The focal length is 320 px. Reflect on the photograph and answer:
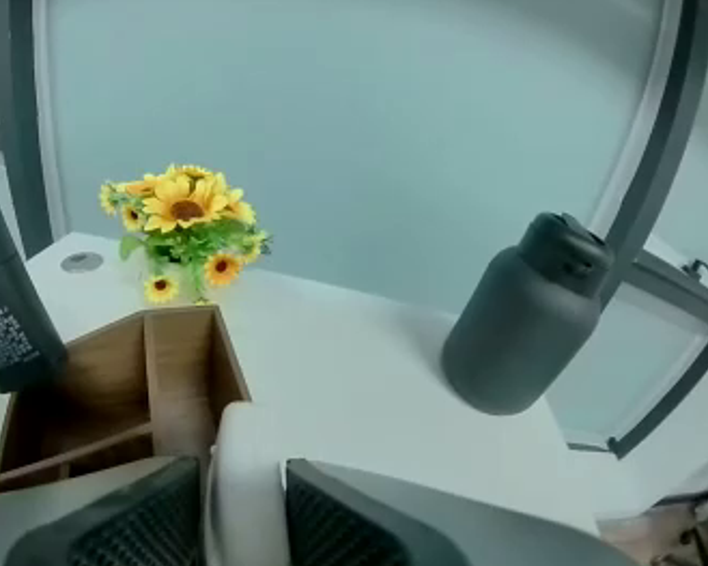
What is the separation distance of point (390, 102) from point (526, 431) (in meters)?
0.665

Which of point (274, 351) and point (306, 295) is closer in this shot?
point (274, 351)

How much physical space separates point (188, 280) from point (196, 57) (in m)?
0.624

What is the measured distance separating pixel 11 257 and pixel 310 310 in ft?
1.235

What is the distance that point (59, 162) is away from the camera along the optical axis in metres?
0.667

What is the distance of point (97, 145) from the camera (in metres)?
0.666

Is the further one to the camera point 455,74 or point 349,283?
point 349,283

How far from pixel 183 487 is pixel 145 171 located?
88.8 centimetres

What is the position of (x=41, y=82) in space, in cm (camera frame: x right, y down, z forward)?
(-79.4, -59.0, 54.1)

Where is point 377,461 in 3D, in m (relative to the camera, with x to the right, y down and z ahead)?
(0.030, 0.166, 0.292)

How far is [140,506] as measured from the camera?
0.183 feet

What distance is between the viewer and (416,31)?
63.1 cm

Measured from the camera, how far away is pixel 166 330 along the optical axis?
21.0cm

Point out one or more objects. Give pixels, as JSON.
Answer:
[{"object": "white remote", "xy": [250, 489]}]

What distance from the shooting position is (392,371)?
1.295 feet

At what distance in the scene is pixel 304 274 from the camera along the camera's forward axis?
0.908 m

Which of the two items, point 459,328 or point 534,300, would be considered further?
point 459,328

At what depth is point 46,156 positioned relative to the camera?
2.114 ft
